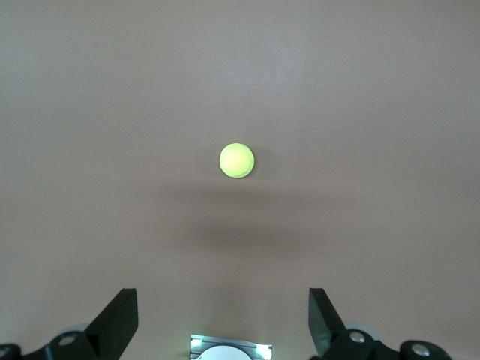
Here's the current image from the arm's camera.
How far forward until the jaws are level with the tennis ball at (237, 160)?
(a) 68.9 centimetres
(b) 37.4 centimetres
(b)

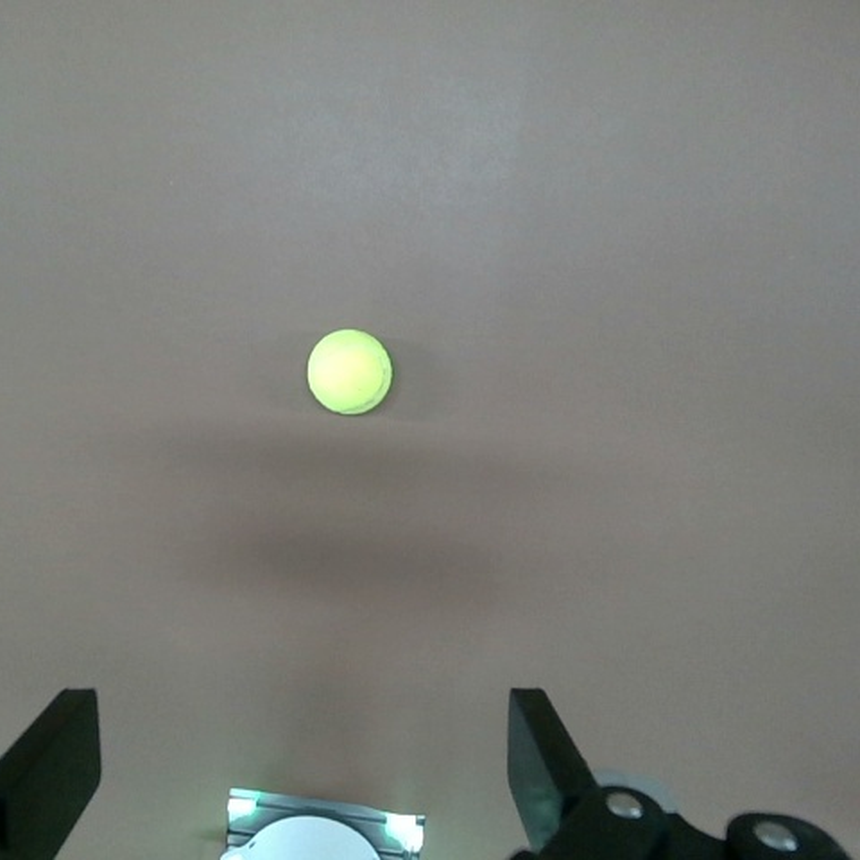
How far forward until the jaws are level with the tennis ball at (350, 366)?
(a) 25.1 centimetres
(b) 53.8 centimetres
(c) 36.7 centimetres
(c)

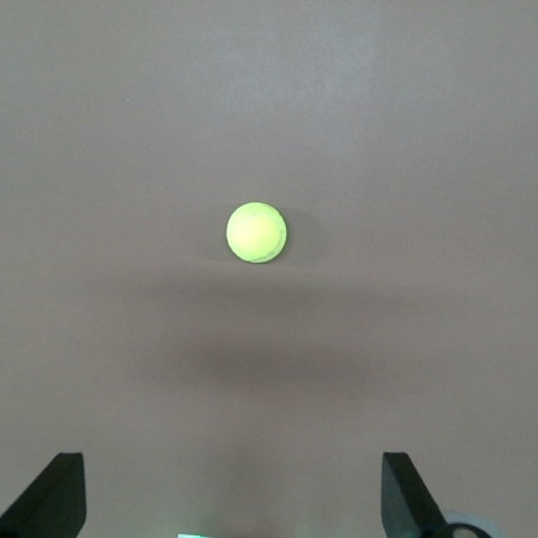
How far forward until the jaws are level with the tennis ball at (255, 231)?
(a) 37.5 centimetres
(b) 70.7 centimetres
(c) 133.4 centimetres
(a)

